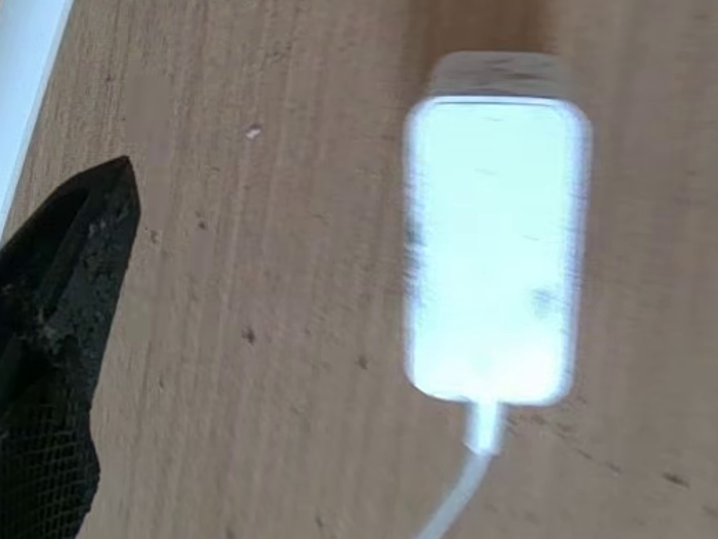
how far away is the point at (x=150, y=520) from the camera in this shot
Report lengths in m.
0.230 meters
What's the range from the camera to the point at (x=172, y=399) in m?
0.228 meters
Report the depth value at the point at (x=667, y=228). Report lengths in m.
0.204 meters
